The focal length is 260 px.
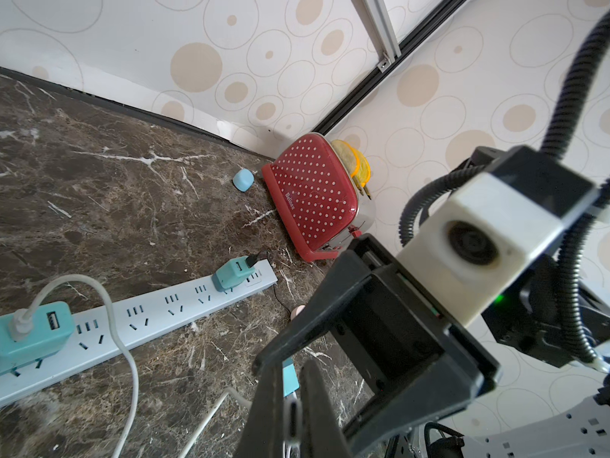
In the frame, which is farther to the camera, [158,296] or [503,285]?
[158,296]

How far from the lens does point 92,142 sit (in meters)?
0.348

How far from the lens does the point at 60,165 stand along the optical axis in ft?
0.976

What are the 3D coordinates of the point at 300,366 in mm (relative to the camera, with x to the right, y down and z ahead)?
(-10, 221, 439)

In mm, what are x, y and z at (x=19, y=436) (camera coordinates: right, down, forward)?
(-214, 146, 177)

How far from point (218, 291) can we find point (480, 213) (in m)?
0.326

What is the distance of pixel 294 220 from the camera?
61.5 centimetres

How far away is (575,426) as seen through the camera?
13.19 inches

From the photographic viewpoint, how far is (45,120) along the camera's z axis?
1.023 ft

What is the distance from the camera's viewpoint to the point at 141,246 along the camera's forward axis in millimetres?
327

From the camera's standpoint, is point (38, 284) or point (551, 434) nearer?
point (38, 284)

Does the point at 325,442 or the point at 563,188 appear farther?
the point at 563,188

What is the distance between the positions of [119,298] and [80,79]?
36.0cm

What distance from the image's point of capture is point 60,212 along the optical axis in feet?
0.896

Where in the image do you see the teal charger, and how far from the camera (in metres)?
[24,337], 0.149 metres

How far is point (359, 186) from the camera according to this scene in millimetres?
620

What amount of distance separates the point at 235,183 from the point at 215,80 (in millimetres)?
213
